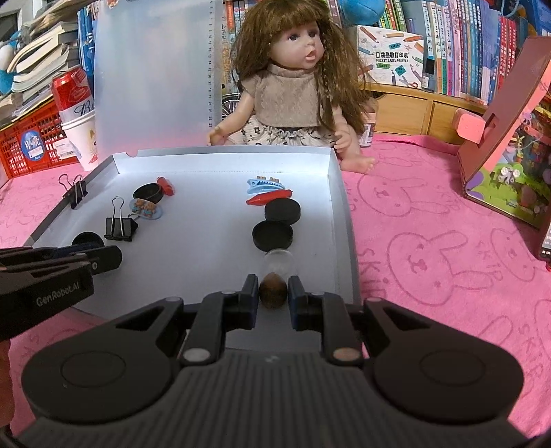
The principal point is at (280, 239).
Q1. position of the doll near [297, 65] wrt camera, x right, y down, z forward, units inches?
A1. (1.1, -7.2, 10.4)

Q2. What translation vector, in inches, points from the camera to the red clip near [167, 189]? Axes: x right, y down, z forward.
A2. (-4.5, -1.3, 10.4)

